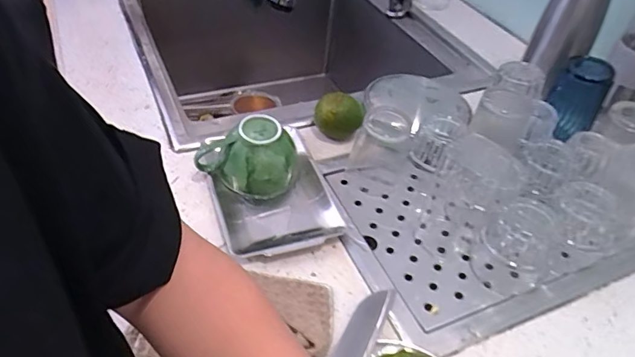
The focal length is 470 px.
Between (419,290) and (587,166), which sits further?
(587,166)

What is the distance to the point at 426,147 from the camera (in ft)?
2.107

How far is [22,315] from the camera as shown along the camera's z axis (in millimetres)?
228

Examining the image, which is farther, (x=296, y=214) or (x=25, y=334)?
(x=296, y=214)

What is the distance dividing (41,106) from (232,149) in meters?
0.355

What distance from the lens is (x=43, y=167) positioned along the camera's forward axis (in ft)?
0.690

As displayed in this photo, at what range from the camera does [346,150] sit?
26.13 inches

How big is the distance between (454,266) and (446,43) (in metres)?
0.619

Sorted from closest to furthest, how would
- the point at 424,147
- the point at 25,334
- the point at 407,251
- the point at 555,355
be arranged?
the point at 25,334 < the point at 555,355 < the point at 407,251 < the point at 424,147

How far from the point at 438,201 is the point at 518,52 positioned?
719mm

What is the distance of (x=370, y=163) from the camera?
651 millimetres

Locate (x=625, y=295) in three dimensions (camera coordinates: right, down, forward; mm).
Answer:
(344, 131, 522)

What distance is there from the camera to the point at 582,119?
27.59 inches

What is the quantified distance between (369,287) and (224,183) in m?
0.224

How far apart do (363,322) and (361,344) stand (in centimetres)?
2.8

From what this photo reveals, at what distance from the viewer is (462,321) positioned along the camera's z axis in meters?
0.481

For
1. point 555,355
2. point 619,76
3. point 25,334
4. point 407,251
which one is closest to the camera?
point 25,334

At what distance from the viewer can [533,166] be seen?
57.5cm

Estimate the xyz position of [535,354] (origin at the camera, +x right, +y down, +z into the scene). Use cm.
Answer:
(21.7, 17.5, 46.4)

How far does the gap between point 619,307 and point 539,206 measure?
14.2 centimetres

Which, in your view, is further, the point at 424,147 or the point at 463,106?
the point at 463,106

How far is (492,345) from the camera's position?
46.9 centimetres

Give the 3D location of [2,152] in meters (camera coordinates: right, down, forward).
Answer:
(-0.128, -0.011, 0.190)
